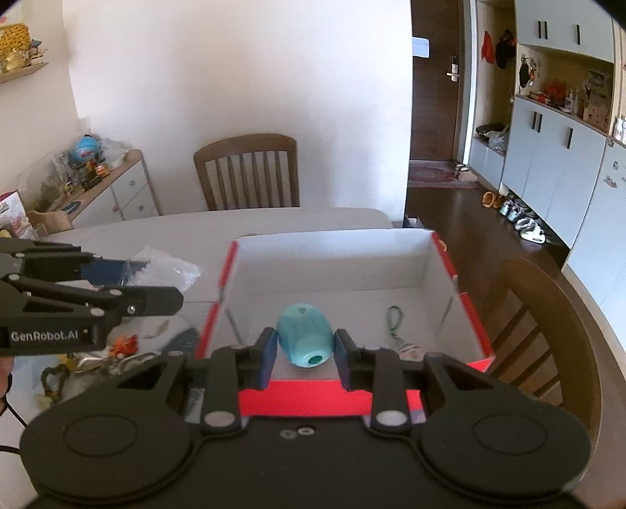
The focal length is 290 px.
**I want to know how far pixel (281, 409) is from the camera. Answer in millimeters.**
Roughly 279 millimeters.

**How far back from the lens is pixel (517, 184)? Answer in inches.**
Roughly 71.0 inches.

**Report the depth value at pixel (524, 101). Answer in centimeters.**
Roughly 145.7 centimeters.

